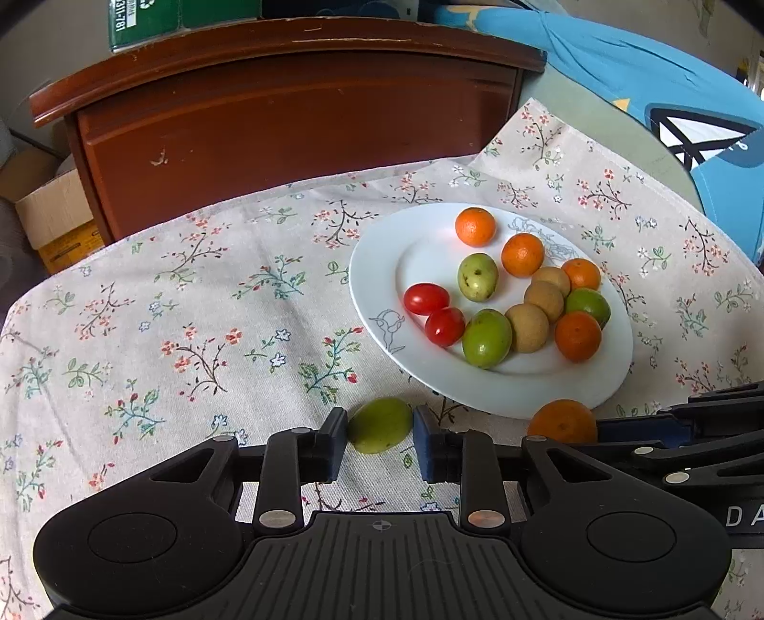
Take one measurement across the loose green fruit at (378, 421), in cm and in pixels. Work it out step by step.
True size: about 2.4 cm
Opposite edges: (368, 402), (392, 447)
Size in pixels = sqrt((392 - 368)^2 + (447 - 402)^2) = 51 px
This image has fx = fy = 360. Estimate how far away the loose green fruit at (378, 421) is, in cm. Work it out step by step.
Depth = focal length * true size / size in pixels = 360 * 2.4 / 51 = 16.9 cm
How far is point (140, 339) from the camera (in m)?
0.195
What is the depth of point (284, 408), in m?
0.174
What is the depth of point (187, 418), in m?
0.165
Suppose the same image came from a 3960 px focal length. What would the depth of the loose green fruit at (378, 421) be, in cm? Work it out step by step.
Depth = focal length * true size / size in pixels = 3960 * 2.4 / 51 = 186.4 cm
